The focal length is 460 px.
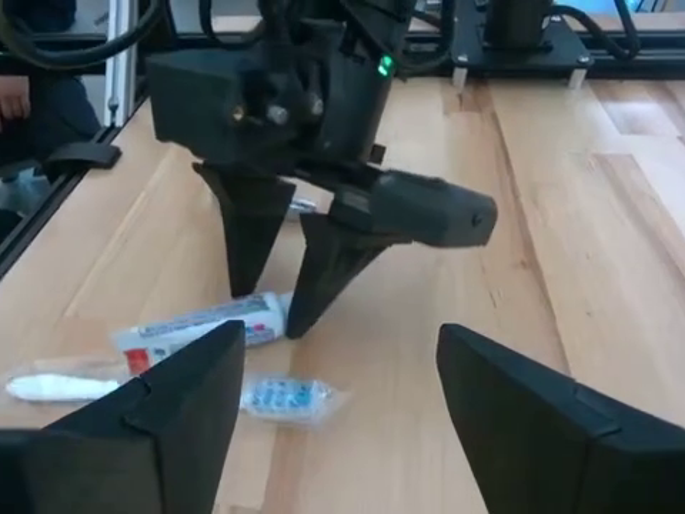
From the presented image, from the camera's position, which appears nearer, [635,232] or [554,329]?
[554,329]

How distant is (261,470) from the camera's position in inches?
7.84

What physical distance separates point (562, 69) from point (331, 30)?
0.33 metres

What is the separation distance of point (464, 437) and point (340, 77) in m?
0.15

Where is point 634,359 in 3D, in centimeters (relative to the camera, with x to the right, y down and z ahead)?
(14.5, 5.1, 24.2)

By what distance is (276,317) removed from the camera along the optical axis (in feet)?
0.78

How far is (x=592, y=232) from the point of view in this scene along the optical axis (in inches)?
12.15

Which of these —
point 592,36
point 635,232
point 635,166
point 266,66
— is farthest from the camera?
point 592,36

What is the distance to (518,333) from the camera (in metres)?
0.25

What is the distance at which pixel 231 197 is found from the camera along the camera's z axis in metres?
0.24

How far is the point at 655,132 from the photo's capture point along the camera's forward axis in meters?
0.39

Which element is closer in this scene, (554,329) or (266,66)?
(266,66)

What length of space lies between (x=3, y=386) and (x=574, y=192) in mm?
373

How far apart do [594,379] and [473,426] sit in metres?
0.18

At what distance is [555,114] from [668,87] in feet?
0.40

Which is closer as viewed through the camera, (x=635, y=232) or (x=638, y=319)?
(x=638, y=319)

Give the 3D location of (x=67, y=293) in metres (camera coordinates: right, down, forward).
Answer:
(-0.167, 0.022, 0.269)

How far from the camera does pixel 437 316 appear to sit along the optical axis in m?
0.26

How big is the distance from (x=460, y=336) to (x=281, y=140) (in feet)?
0.38

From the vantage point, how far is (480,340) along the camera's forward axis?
96mm

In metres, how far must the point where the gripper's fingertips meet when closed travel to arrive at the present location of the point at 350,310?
0.15

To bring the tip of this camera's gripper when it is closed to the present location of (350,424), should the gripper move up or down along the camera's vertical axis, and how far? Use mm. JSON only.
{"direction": "down", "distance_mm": 58}

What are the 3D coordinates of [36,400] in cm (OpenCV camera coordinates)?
(-15.2, 7.1, 21.8)

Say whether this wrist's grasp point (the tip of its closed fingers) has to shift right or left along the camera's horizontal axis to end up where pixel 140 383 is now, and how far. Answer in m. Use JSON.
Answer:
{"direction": "left", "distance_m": 0.034}

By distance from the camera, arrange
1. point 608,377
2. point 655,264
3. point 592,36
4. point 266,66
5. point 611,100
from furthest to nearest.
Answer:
point 592,36, point 611,100, point 655,264, point 608,377, point 266,66

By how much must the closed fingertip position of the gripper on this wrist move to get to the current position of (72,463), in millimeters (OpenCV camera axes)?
(-26, 0, -70)

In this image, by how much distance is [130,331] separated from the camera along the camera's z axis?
0.24m
